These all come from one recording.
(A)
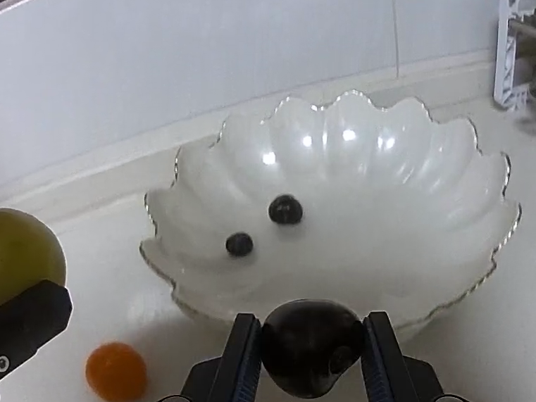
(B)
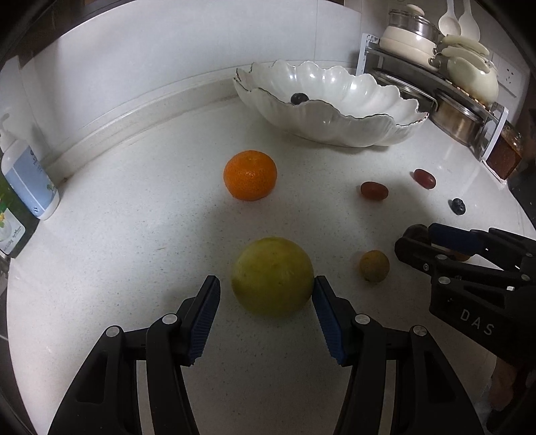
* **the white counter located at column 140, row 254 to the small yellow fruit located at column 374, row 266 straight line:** 18.1 cm
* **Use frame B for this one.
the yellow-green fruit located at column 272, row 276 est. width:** 4.4 cm
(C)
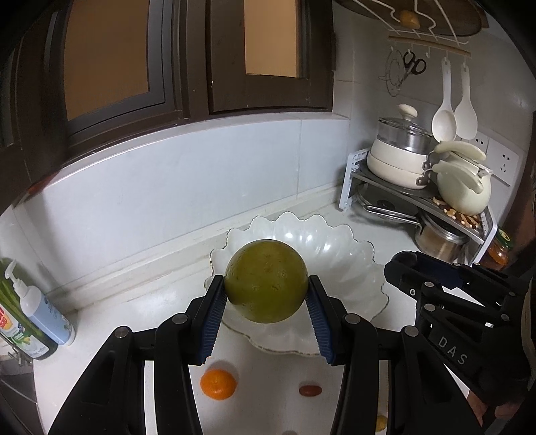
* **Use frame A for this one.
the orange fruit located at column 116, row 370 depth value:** 25.8 cm
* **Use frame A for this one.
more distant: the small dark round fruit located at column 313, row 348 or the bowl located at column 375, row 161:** The bowl
